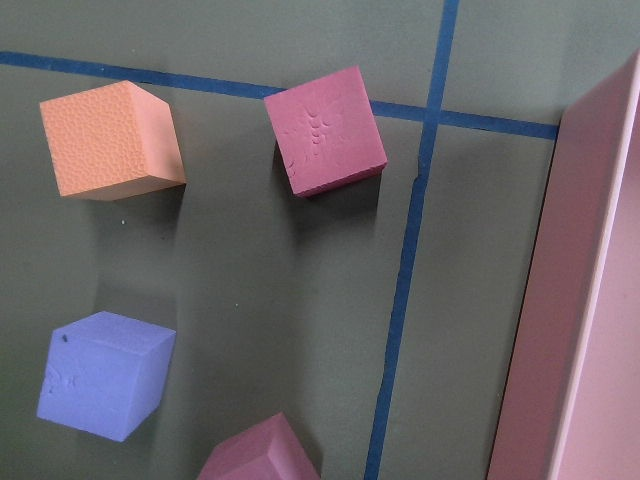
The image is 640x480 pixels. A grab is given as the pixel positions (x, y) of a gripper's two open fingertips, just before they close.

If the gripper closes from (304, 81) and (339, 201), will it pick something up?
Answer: Yes

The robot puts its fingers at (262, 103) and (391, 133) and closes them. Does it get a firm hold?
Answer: Yes

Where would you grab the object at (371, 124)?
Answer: [[270, 159], [388, 118]]

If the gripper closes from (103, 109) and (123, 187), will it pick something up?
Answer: No

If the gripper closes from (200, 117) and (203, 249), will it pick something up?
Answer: No

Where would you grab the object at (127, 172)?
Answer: [[96, 86], [130, 210]]

